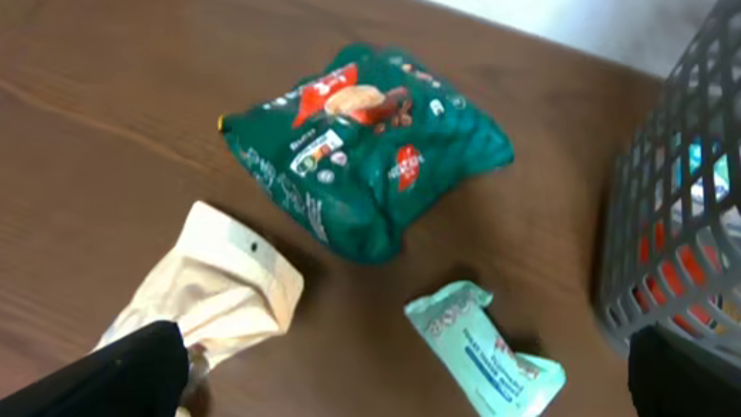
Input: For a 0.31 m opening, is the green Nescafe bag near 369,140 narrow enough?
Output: yes
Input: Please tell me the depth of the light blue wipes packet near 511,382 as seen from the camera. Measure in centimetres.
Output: 33.6 cm
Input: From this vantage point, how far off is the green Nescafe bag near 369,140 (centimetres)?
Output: 40.1 cm
